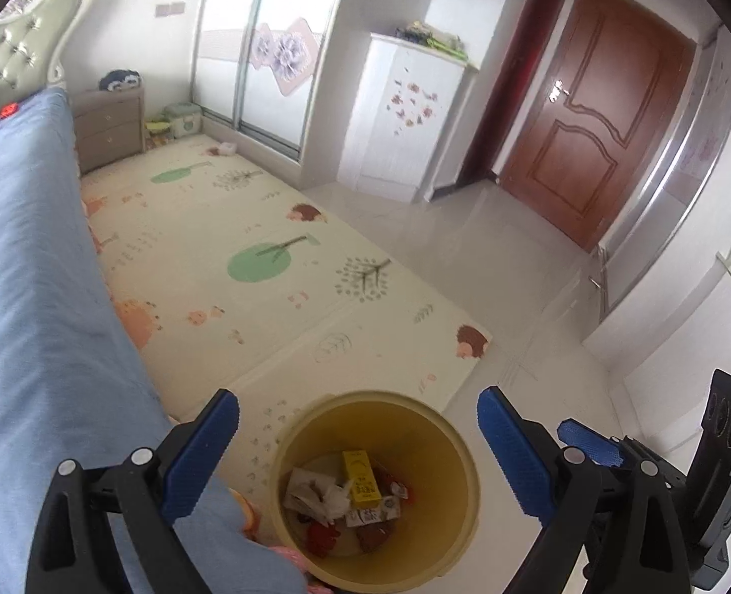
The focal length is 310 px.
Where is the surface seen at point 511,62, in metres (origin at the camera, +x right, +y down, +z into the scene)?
(0.839, -1.348, 1.243)

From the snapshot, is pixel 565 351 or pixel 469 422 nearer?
pixel 469 422

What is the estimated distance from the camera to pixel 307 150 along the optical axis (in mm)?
1159

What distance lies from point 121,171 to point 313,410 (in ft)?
5.03

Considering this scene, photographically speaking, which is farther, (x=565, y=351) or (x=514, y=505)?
(x=565, y=351)

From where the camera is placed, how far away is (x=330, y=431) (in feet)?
1.54

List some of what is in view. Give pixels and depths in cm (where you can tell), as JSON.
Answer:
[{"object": "play mat", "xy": [266, 267], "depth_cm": 89.4}, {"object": "red wrapper", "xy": [324, 532], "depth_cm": 44.5}, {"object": "tiled floor", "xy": [517, 251], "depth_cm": 144.5}, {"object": "yellow carton", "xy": [360, 483], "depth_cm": 48.8}, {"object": "blue-covered bed", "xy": [19, 322]}]

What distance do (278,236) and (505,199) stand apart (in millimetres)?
1680

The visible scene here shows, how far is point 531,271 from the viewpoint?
1357 mm

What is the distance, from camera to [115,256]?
0.75 meters

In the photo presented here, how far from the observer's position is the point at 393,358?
2.600 ft

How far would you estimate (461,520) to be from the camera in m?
0.33

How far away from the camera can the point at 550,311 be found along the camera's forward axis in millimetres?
1177

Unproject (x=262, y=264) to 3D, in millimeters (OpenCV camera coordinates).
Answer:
(-309, -100, 897)

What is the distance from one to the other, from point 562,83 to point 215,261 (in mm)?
2293

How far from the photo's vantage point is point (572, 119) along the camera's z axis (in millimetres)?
1490

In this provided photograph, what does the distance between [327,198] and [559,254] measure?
1.41 meters

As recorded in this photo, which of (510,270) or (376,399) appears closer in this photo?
(376,399)
